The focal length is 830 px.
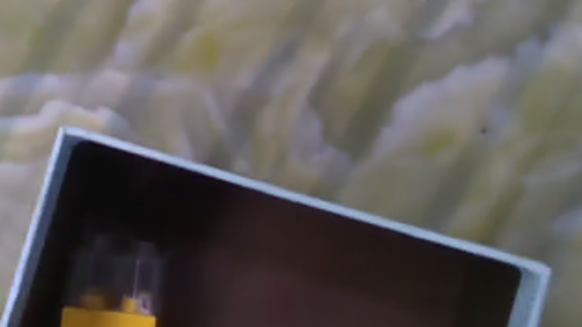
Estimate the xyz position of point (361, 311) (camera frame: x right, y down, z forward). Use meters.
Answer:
(0.025, 0.054, 0.312)

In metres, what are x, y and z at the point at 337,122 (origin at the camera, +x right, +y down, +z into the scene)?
(0.017, -0.015, 0.315)

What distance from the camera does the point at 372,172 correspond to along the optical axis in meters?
0.315

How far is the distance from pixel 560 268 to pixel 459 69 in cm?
8.1

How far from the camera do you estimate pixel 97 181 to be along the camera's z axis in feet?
1.004

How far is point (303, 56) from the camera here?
0.315 m

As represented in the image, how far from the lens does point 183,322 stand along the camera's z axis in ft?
1.009

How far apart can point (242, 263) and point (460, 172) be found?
0.284ft

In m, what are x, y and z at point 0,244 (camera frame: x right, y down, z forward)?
(-0.109, 0.031, 0.305)

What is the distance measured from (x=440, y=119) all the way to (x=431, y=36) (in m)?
0.031

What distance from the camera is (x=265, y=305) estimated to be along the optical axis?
12.20 inches

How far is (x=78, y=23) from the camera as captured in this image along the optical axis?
30.9 cm

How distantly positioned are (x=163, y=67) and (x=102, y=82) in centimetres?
2.4

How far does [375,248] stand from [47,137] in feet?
0.425

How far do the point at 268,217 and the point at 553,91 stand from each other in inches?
4.45

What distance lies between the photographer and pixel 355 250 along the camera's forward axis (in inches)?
12.31

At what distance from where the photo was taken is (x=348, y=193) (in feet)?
1.032

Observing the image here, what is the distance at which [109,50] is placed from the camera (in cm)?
31.0
